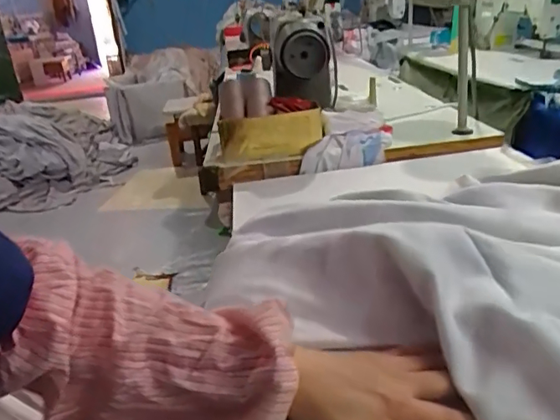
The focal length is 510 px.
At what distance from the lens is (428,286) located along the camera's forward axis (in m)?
0.410

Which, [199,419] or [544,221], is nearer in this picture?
[199,419]

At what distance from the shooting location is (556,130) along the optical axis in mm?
1149

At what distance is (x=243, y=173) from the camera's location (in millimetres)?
904

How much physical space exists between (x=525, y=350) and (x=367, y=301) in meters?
0.136

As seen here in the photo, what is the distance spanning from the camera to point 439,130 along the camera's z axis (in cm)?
101.3

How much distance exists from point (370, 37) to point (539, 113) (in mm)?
1420

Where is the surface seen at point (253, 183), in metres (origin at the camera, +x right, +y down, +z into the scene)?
(-0.045, -0.045, 0.868)

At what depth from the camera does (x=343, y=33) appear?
8.243 ft

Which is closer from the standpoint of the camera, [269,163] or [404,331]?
[404,331]

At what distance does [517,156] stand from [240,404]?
67.7 centimetres

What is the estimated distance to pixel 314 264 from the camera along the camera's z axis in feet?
1.603

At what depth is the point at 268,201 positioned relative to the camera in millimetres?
802

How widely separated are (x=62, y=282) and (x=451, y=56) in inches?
68.18

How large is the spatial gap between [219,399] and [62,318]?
12.0 cm

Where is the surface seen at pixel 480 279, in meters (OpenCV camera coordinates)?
(0.167, 0.057, 0.426)

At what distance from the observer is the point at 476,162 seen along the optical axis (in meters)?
0.863

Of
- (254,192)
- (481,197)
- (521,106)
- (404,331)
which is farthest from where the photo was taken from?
(521,106)

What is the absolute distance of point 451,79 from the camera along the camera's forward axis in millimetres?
1703

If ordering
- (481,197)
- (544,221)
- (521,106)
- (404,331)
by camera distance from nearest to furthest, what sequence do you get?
(404,331), (544,221), (481,197), (521,106)

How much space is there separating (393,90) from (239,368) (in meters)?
1.194

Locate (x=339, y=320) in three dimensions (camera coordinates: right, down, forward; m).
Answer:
(0.053, 0.099, 0.455)

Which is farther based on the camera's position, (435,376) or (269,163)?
(269,163)
